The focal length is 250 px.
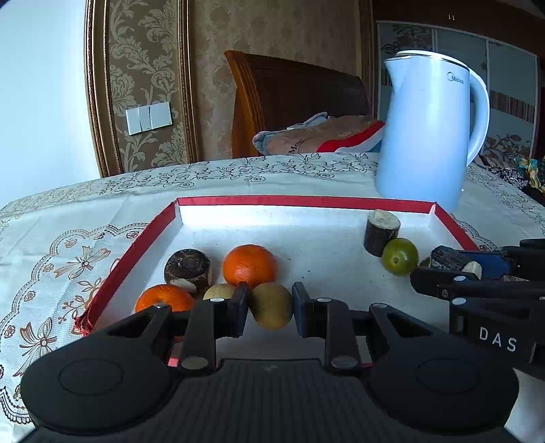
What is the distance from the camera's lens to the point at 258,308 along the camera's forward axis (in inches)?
5.23

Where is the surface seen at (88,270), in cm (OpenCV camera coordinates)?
(-19.6, 4.7, 22.3)

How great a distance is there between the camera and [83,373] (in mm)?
45

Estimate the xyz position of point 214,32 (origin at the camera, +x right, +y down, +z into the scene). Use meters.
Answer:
(-0.244, -0.864, 0.872)

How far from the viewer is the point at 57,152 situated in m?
0.577

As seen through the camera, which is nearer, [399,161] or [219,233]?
[219,233]

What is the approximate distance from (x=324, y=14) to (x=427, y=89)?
192.8 centimetres

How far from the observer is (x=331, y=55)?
1.710 m

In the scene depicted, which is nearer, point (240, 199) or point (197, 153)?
point (240, 199)

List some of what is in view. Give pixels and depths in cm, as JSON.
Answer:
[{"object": "brown-green round fruit", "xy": [273, 307], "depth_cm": 13.1}, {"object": "wooden headboard", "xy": [293, 99], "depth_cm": 127.8}, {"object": "patterned tablecloth", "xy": [68, 232], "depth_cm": 29.1}, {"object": "pale fruit", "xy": [218, 291], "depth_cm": 16.9}, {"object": "light blue electric kettle", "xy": [429, 130], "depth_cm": 27.9}, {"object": "red-rimmed tray", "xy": [307, 202], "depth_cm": 27.9}]

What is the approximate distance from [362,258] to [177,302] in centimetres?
17.0

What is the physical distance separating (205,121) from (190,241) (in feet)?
2.996

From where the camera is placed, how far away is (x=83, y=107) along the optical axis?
22.36 inches

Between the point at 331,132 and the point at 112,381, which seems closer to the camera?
the point at 112,381

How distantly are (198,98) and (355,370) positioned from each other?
1.110 metres

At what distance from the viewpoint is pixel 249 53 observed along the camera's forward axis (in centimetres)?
107.8

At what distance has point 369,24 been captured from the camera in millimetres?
2106

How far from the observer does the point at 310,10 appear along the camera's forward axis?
4.318 feet
